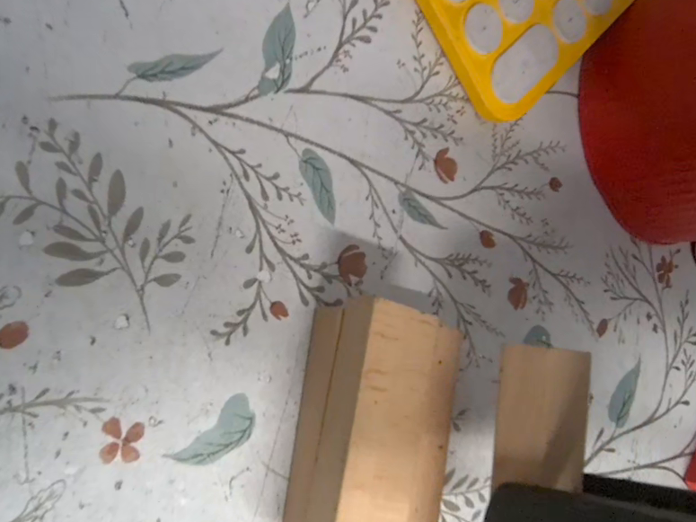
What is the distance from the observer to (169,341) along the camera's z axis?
16.4 centimetres

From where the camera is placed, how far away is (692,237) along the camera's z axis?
27.8cm

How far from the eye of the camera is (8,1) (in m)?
0.146

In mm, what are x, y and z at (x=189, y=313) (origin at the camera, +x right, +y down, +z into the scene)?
(-46, 14, 168)

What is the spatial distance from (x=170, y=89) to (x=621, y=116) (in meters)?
0.180

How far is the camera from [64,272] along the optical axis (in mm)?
149

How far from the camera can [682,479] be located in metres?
0.301

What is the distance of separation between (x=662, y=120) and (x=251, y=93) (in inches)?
6.22

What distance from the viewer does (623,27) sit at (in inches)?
10.37

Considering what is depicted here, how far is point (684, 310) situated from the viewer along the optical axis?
1.012ft

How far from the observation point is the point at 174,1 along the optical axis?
0.171 m

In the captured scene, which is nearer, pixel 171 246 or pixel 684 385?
pixel 171 246

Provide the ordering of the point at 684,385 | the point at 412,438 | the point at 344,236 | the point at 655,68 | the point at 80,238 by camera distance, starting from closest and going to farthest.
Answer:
the point at 80,238
the point at 412,438
the point at 344,236
the point at 655,68
the point at 684,385

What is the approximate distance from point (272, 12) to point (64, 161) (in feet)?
0.259

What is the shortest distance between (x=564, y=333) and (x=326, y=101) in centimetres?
13.5

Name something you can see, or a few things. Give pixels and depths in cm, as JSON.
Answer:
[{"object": "wood block tower", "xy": [371, 443], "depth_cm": 16.6}]

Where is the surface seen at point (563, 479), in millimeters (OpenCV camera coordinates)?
(57, 56, 173)

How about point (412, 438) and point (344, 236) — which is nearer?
point (412, 438)
